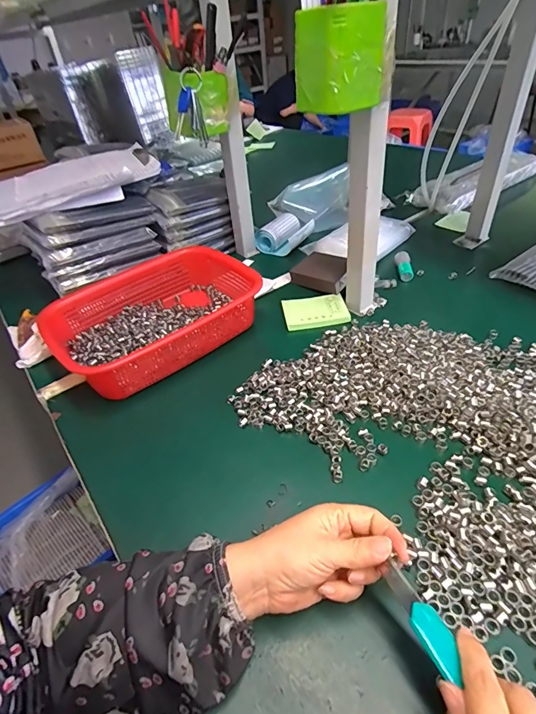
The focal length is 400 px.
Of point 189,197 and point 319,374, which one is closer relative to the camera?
point 319,374

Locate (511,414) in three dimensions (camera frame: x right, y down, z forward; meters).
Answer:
(0.253, 0.059, 0.417)

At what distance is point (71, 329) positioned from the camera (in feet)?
2.00

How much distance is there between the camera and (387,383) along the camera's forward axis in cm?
47.6

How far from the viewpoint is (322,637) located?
0.999ft

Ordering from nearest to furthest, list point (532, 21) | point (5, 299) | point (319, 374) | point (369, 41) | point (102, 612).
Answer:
point (102, 612) < point (369, 41) < point (319, 374) < point (532, 21) < point (5, 299)

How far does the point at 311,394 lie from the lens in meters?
0.49

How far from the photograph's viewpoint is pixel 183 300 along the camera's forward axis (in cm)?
69.7

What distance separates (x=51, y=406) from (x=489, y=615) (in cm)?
52.1

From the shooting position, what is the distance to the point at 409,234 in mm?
786

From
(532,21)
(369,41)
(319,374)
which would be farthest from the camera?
(532,21)

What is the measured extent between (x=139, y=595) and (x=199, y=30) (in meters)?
0.68

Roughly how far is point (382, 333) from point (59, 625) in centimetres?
46.7

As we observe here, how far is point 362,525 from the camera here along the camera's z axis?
0.30 m

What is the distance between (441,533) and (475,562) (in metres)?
0.03

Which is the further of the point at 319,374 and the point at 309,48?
the point at 319,374

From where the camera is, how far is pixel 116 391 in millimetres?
510

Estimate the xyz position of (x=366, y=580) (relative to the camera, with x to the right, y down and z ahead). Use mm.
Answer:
(72, 163, 292)

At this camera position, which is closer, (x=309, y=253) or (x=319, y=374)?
(x=319, y=374)

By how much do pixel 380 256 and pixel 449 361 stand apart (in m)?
0.30

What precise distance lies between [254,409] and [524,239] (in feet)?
2.15

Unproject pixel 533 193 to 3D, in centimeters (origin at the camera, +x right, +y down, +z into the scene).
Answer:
(67.3, -41.4, 101.8)

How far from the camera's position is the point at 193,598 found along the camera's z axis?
0.886 ft
